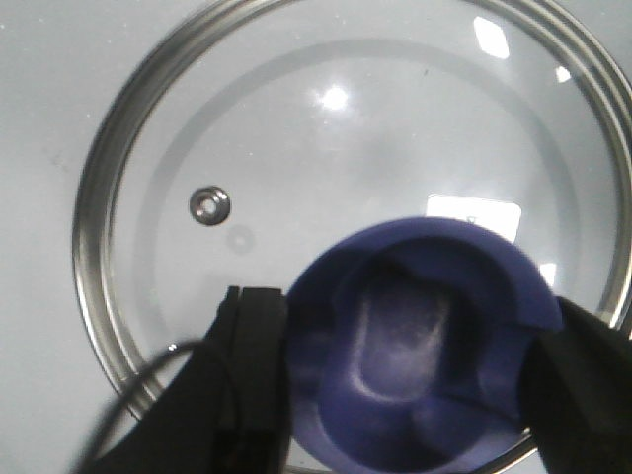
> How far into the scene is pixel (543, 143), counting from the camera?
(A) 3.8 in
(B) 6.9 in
(B)
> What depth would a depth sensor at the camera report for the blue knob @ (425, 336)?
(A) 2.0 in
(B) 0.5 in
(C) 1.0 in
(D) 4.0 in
(D)
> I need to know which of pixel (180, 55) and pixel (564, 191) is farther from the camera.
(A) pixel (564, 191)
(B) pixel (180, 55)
(A)
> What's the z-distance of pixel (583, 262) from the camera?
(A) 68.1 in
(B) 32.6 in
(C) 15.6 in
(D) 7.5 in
(D)
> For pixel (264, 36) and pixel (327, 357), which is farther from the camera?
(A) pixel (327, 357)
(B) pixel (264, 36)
(B)
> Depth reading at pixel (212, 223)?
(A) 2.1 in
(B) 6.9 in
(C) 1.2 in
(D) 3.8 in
(B)
